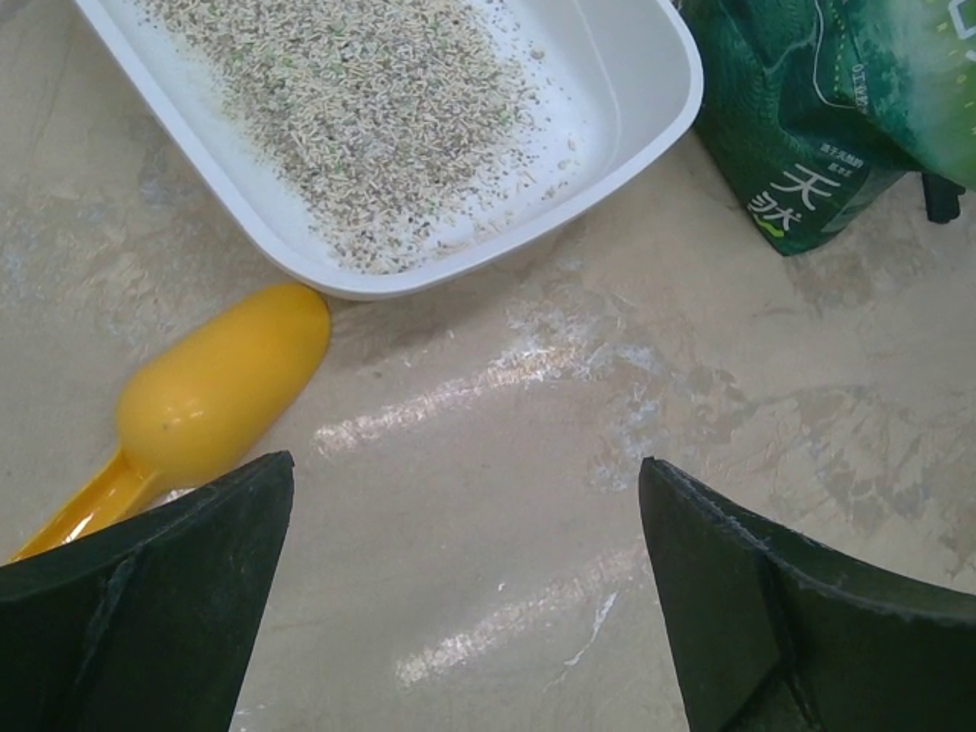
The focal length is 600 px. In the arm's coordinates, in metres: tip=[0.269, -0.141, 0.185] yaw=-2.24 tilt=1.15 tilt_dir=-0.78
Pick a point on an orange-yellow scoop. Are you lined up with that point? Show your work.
Orange-yellow scoop: at (202, 403)
Where the gripper would land, going straight down: (399, 510)
Error right in the picture ~ -0.091 m
Error up in the picture ~ 0.041 m
Picture right, in the arm's axes = (cos(yaw), sin(yaw)) = (cos(-2.24), sin(-2.24)) = (-0.620, -0.784)
Picture up, in the arm's axes = (-sin(yaw), cos(yaw)) = (0.784, -0.620)
Move = error right * picture right + error up * picture up = -0.091 * (-0.620, -0.784) + 0.041 * (0.784, -0.620) = (0.089, 0.046) m
Goal = tip + move = (0.269, -0.141) + (0.089, 0.046) = (0.358, -0.095) m
Distance to move = sqrt(0.089**2 + 0.046**2) = 0.100 m
Lined up (within 0.02 m)? 0.100 >= 0.02, so no
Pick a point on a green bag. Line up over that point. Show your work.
Green bag: at (834, 98)
Where the gripper would land, going straight down: (399, 510)
Error right in the picture ~ 0.206 m
Error up in the picture ~ 0.207 m
Picture right, in the arm's axes = (cos(yaw), sin(yaw)) = (cos(-2.24), sin(-2.24)) = (-0.620, -0.784)
Picture up, in the arm's axes = (-sin(yaw), cos(yaw)) = (0.784, -0.620)
Move = error right * picture right + error up * picture up = 0.206 * (-0.620, -0.784) + 0.207 * (0.784, -0.620) = (0.035, -0.290) m
Goal = tip + move = (0.269, -0.141) + (0.035, -0.290) = (0.304, -0.431) m
Distance to move = sqrt(0.035**2 + (-0.290)**2) = 0.292 m
Lined up before the move (within 0.02 m)? 0.292 >= 0.02, so no
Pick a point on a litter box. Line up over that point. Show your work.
Litter box: at (621, 61)
Where the gripper would land, going straight down: (399, 510)
Error right in the picture ~ 0.122 m
Error up in the picture ~ 0.276 m
Picture right, in the arm's axes = (cos(yaw), sin(yaw)) = (cos(-2.24), sin(-2.24)) = (-0.620, -0.784)
Picture up, in the arm's axes = (-sin(yaw), cos(yaw)) = (0.784, -0.620)
Move = error right * picture right + error up * picture up = 0.122 * (-0.620, -0.784) + 0.276 * (0.784, -0.620) = (0.141, -0.267) m
Goal = tip + move = (0.269, -0.141) + (0.141, -0.267) = (0.410, -0.408) m
Distance to move = sqrt(0.141**2 + (-0.267)**2) = 0.302 m
Lined up before the move (within 0.02 m)? 0.302 >= 0.02, so no
